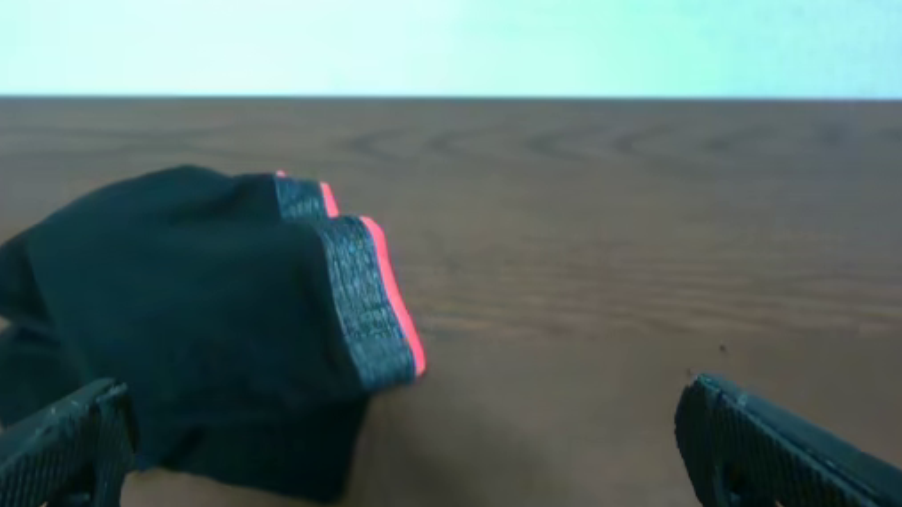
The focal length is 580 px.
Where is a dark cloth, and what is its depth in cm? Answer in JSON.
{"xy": [194, 289], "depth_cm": 31.0}
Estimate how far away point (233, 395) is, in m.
0.303
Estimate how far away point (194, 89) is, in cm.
68.5
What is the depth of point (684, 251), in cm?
50.2
